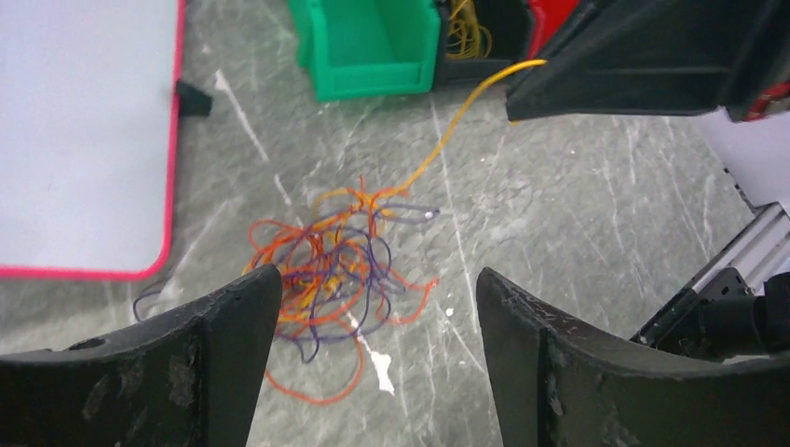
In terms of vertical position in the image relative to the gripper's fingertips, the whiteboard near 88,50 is further up.
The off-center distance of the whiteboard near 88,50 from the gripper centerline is 20.3 centimeters left.
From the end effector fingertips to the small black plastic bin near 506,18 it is 40.9 centimeters.
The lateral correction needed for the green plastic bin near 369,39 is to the left.
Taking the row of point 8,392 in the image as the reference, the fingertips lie above it.
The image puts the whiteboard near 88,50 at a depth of 27.0 centimeters.
